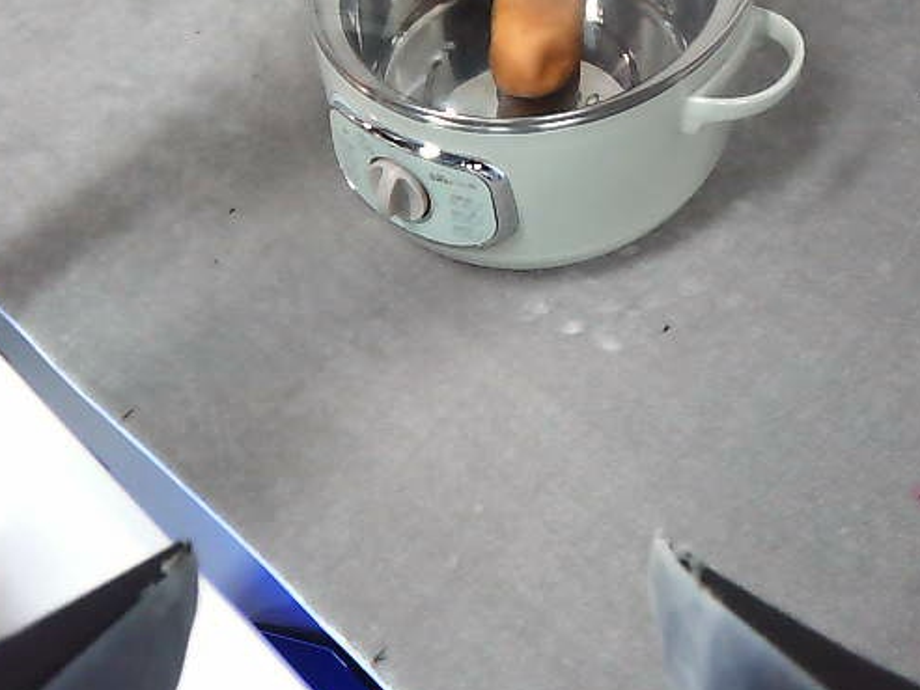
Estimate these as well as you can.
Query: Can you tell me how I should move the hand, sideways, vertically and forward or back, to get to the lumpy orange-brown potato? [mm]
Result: right by 57, up by 102, forward by 401
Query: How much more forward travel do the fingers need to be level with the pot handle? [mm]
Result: 319
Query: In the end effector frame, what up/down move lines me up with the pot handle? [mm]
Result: up by 56
